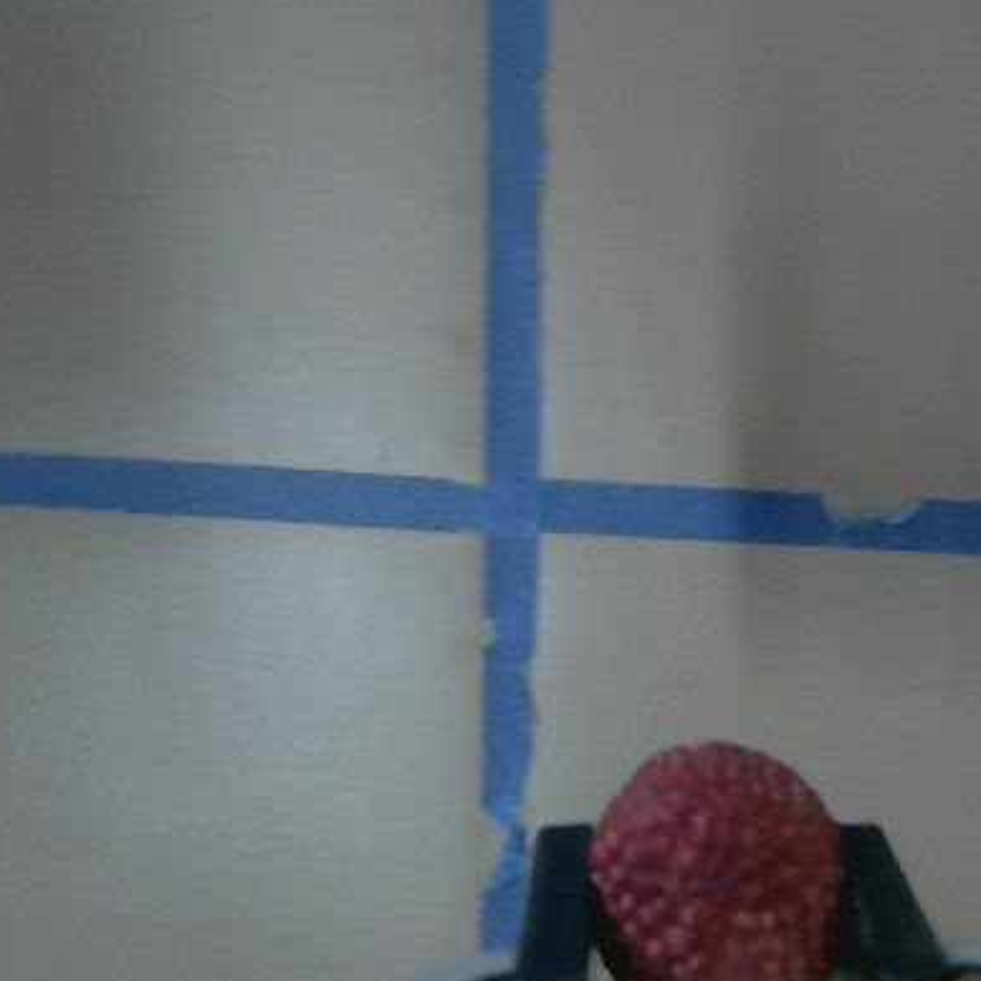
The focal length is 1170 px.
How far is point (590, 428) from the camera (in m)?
0.199
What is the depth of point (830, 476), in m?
0.200
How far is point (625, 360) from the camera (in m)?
0.196
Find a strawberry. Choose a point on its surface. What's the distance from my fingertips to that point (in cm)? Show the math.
Where the fingertips would meet: at (709, 899), depth: about 16.0 cm
Strawberry: at (714, 858), depth: about 12.4 cm
Ahead = object depth - fingertip depth = 12.4 - 16.0 = -3.6 cm
Right of the fingertips: about -0.2 cm
Down from the fingertips: about -1.7 cm
Distance = sqrt(ahead^2 + right^2 + down^2) = sqrt((-3.6)^2 + (-0.2)^2 + (-1.7)^2) = 4.0 cm
